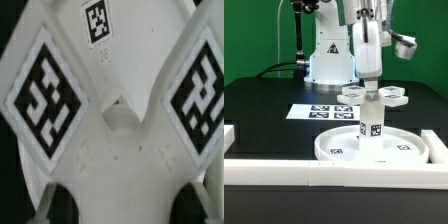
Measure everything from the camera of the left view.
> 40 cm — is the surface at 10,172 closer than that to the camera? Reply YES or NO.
YES
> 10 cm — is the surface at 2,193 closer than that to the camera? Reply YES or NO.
NO
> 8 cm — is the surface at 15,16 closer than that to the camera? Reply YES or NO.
NO
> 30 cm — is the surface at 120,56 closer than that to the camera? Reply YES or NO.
YES
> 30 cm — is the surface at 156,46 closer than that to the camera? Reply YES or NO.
YES
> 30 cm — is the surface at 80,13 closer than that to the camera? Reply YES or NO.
YES
